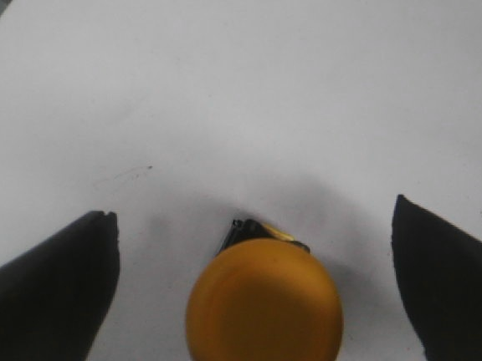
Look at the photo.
- What's the depth of the yellow button in this frame? (in cm) Digits only.
= 9.9
- Quick one: lateral offset from the jaws to the yellow button? (in cm) Digits only. Use signs: + is left.
= -0.3
